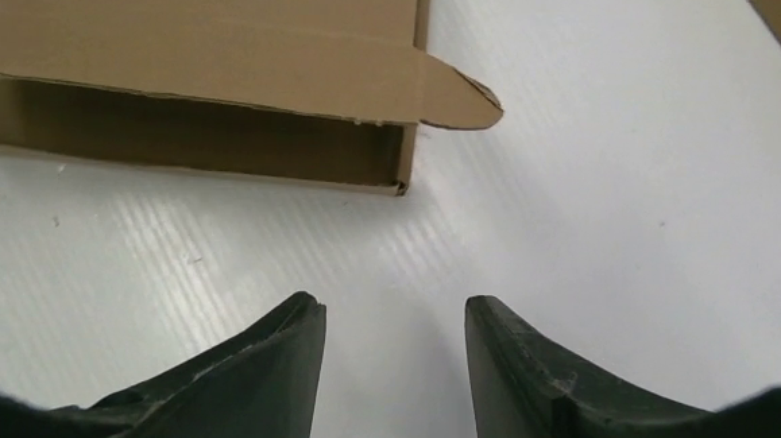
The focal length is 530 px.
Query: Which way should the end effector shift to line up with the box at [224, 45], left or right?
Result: Left
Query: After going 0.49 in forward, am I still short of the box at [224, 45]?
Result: Yep
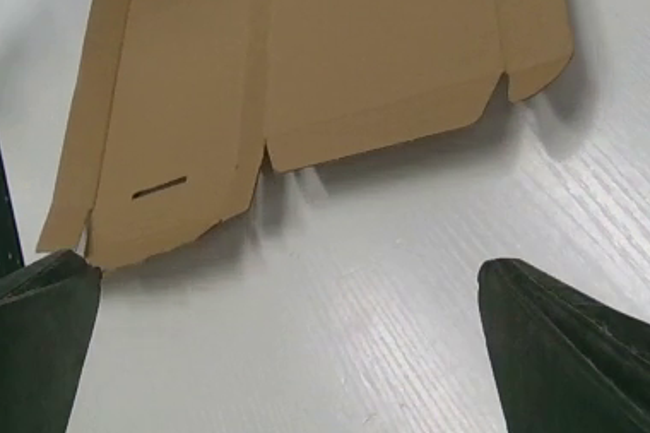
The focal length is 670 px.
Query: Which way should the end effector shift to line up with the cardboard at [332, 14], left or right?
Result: Right
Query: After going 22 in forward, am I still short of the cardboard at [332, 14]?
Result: Nope
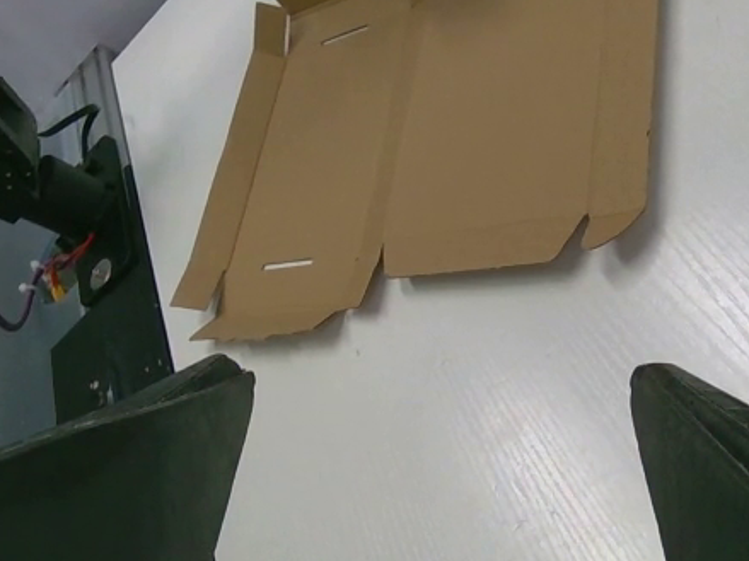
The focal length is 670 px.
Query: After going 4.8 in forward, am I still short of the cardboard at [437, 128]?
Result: Yep
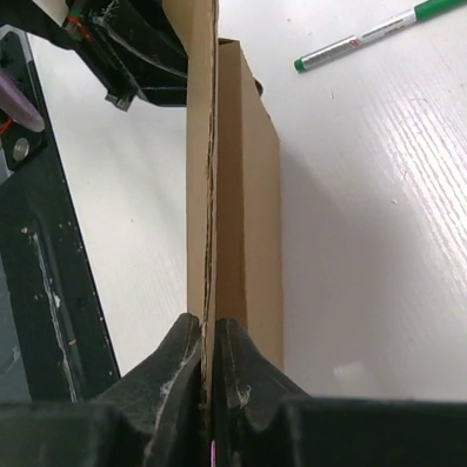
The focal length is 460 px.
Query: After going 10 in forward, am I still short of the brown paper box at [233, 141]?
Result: Nope
